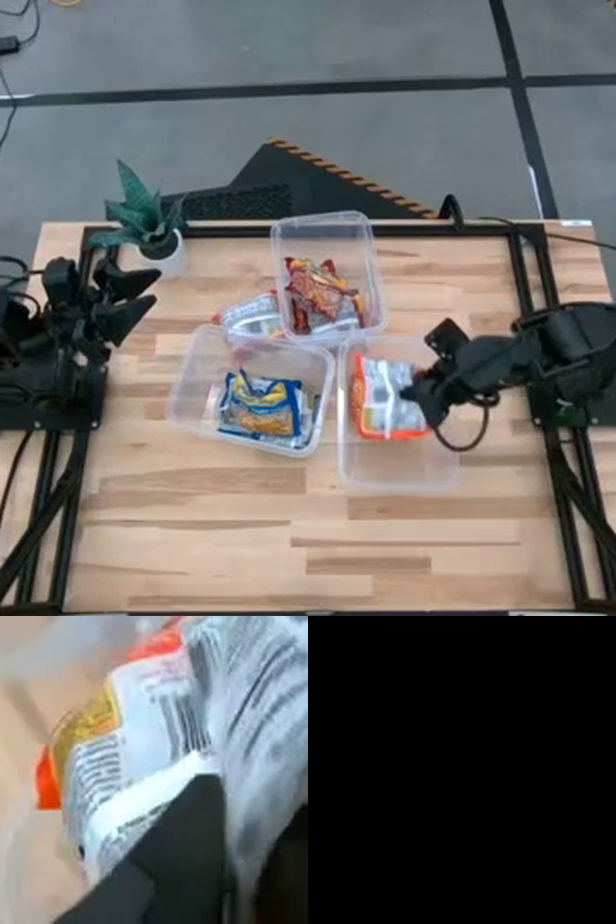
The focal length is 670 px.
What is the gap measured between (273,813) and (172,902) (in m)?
0.025

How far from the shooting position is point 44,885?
0.451m

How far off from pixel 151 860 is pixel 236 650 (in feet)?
0.139

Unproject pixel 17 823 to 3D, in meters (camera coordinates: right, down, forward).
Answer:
(-0.094, 0.036, 0.471)

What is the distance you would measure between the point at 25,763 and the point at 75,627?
232mm

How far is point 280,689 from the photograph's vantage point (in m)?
0.091

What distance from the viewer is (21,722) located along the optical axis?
1.582 feet

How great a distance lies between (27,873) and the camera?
1.514 ft

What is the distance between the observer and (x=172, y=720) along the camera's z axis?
0.119 meters

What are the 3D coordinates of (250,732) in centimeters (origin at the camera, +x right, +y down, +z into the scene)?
(1.4, -0.5, 9.2)

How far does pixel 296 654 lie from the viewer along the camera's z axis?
0.302 ft

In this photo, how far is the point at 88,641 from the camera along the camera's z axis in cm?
25.9

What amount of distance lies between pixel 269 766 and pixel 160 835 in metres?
0.018

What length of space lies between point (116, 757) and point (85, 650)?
0.499 ft

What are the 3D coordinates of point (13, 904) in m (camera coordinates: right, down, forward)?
(-0.094, 0.089, 0.465)

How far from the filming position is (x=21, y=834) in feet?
1.534

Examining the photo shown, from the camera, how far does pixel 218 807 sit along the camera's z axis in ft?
0.303
